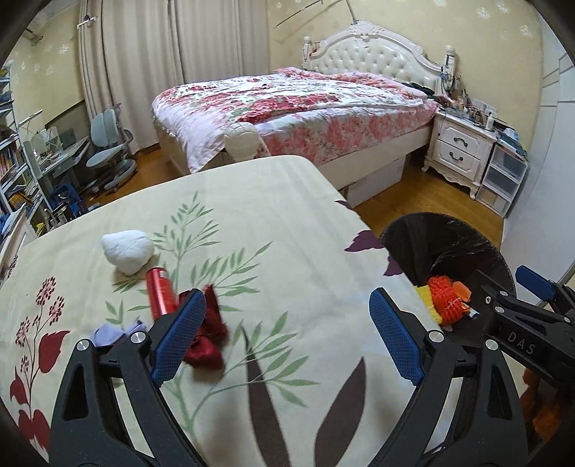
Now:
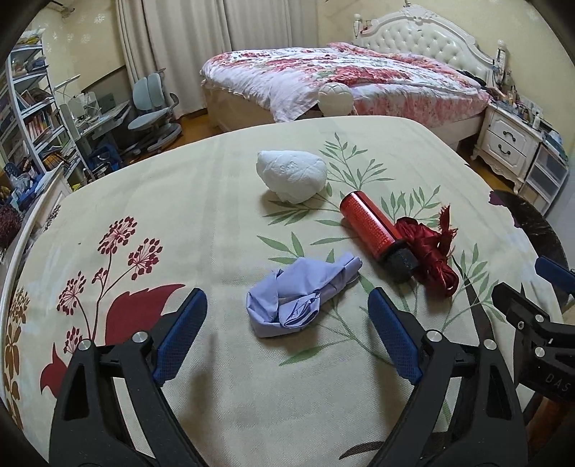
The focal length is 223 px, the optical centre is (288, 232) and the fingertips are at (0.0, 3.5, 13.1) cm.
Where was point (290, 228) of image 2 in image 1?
[122, 295]
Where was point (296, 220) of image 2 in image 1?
[128, 288]
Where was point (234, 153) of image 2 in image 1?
[116, 222]
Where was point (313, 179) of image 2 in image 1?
[132, 257]
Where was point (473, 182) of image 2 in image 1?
[335, 226]
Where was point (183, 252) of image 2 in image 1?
[71, 309]
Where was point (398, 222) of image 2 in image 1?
[183, 294]
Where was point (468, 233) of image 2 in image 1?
[280, 299]
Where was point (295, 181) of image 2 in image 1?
[120, 260]
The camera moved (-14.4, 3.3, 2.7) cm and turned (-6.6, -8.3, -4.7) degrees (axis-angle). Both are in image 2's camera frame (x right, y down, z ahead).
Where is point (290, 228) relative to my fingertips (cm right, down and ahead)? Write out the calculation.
In image 1: (122, 295)
Lens distortion: too large to triangulate
Depth by eye ≈ 16.9 cm
Right of the camera = (x - centre x) · depth / focal length = (290 - 288) · 16.9 / 223 = 0.2 cm
Down from the camera = (y - centre y) · depth / focal length = (228 - 232) · 16.9 / 223 = -0.3 cm
Offset = (right, down, depth) - fingertips = (0.2, -0.3, 16.9) - (0.0, 3.5, 13.1) = (0.2, -3.8, 3.8) cm
Would closing now pinch that exact spot? no
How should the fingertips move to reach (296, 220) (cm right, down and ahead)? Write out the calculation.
In image 1: (128, 288)
Lens distortion: too large to triangulate
Depth by eye ≈ 17.4 cm
Right of the camera = (x - centre x) · depth / focal length = (296 - 288) · 17.4 / 223 = 0.6 cm
Down from the camera = (y - centre y) · depth / focal length = (220 - 232) · 17.4 / 223 = -0.9 cm
Offset = (right, down, depth) - fingertips = (0.6, -0.9, 17.4) - (0.0, 3.5, 13.1) = (0.6, -4.4, 4.3) cm
Would closing now pinch that exact spot? no
